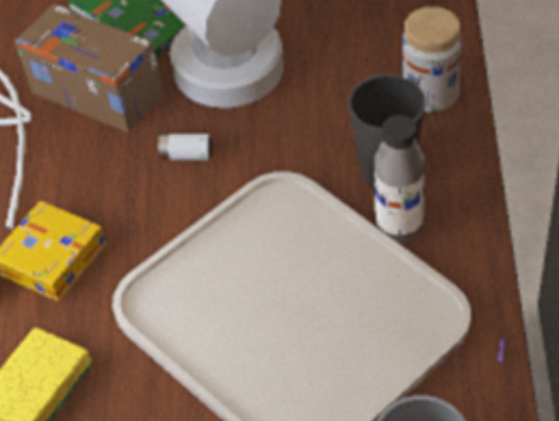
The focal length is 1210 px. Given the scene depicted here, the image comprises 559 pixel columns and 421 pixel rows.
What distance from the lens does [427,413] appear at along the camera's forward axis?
100.2cm

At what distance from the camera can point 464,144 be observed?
1270mm

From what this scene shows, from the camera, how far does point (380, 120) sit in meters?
1.232

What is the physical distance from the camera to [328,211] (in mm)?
1222

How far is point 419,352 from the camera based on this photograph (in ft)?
3.625

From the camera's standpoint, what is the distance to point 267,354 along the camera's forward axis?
3.667 feet

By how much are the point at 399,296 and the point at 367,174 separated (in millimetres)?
143

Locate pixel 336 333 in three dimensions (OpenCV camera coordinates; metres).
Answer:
(0.053, 0.114, 1.127)

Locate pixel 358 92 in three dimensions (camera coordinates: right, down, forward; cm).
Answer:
(7.7, -11.4, 119.3)

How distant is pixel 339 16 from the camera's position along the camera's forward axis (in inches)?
55.56

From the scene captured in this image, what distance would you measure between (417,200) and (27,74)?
1.516 feet

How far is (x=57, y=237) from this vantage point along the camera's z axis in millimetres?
1197
